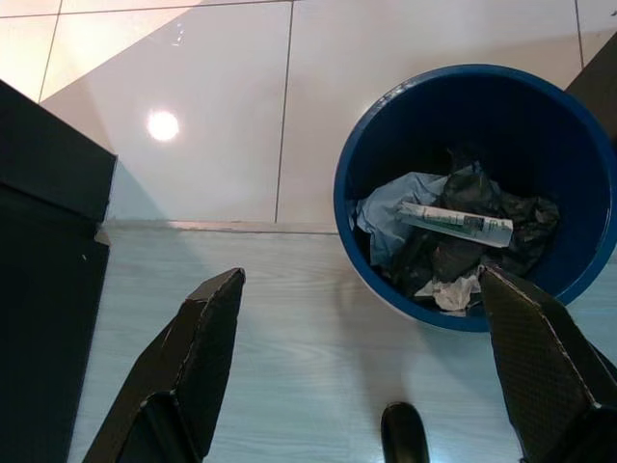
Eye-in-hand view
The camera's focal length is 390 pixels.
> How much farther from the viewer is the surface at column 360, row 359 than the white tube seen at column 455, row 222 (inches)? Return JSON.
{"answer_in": 6.6}
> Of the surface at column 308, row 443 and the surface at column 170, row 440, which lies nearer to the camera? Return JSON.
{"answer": "surface at column 170, row 440"}
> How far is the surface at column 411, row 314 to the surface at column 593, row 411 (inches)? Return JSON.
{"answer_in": 13.5}
